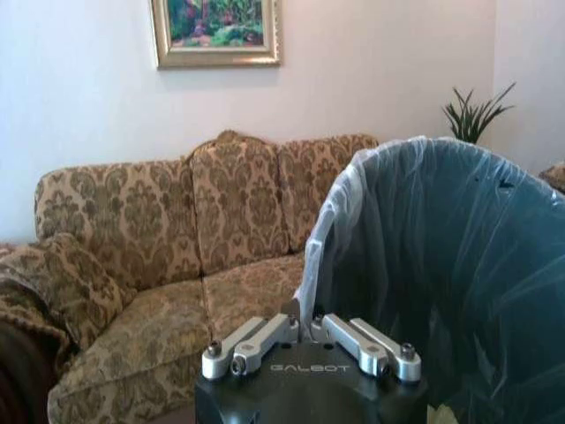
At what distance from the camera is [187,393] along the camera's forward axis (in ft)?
3.345

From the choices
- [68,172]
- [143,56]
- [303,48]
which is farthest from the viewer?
[303,48]

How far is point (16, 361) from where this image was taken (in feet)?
2.956

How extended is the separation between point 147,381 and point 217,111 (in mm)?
1298

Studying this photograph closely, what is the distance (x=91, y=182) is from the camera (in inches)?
56.46

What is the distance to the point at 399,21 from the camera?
228.3 cm

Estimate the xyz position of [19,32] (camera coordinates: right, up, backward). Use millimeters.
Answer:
(-1382, 716, -1513)

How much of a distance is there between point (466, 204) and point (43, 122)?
6.638 ft

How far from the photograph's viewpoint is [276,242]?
67.70 inches

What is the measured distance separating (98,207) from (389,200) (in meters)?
1.557

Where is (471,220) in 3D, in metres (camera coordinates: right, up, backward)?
(0.170, -0.004, -0.257)

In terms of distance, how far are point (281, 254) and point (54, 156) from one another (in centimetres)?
134.4

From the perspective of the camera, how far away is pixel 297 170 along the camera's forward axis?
1777 millimetres

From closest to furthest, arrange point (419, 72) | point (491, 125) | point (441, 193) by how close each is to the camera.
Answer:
point (441, 193)
point (419, 72)
point (491, 125)

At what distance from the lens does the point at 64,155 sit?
1621mm

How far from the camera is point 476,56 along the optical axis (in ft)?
8.507

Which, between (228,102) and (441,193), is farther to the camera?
(228,102)

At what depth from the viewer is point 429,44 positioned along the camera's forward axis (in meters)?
2.401

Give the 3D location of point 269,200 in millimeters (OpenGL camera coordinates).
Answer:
(-87, 66, -1730)

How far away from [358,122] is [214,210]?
1.263 metres

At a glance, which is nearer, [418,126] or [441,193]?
[441,193]

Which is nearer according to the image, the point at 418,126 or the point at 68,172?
the point at 68,172

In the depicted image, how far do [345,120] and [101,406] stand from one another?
1940 millimetres
